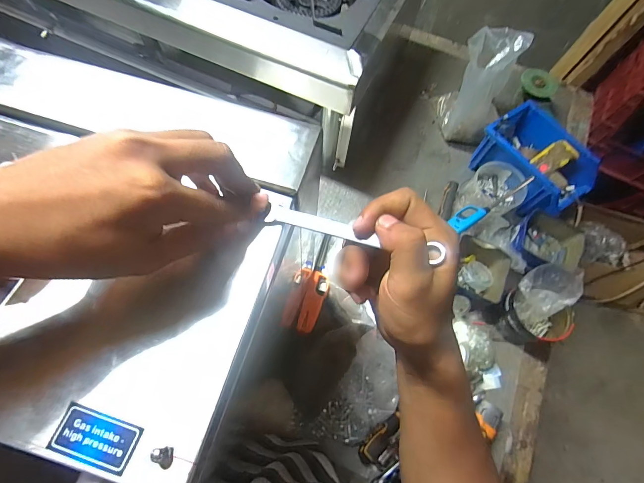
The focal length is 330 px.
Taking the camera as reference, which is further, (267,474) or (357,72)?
(357,72)

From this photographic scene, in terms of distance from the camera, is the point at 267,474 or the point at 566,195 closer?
the point at 267,474

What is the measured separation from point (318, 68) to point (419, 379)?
517mm

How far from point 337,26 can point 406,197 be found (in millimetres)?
527

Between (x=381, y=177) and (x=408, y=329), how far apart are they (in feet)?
2.254

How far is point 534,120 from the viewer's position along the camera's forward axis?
2.616ft

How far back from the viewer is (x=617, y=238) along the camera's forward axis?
4.862 feet

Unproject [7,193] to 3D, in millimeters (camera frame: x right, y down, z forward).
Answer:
(-144, -22, 150)

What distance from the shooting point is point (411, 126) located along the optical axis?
911mm

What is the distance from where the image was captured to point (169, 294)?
29.2 centimetres

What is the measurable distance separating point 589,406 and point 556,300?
1112 mm

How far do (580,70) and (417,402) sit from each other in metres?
1.849

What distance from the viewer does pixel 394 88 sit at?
0.941 m

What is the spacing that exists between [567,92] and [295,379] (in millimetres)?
1185

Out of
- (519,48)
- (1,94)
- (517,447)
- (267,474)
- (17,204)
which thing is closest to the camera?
(17,204)

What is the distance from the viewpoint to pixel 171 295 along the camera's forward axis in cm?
29.4

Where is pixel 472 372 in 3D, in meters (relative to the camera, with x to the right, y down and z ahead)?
(0.285, 0.247, 0.617)

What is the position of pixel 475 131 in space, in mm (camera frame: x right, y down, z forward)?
(406, -289, 862)

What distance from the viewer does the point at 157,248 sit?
18.4 centimetres

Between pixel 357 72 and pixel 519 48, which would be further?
pixel 519 48

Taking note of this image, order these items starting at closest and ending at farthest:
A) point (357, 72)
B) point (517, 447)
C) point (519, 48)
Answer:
point (357, 72), point (517, 447), point (519, 48)

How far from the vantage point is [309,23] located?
599mm

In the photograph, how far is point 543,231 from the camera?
2.548 ft
